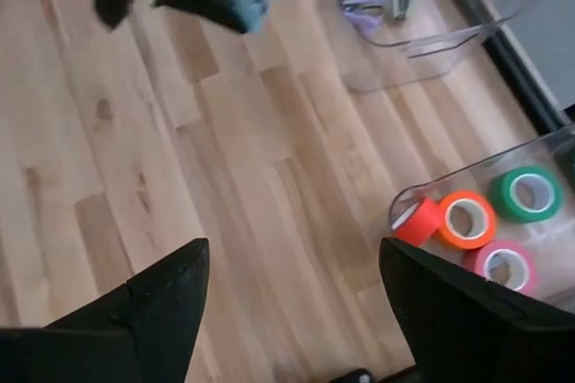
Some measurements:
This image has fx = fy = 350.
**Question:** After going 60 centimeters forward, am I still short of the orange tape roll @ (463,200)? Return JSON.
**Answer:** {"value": false}

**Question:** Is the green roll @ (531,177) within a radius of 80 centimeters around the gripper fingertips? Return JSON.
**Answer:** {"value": true}

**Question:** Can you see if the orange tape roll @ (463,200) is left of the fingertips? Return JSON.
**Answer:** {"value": false}

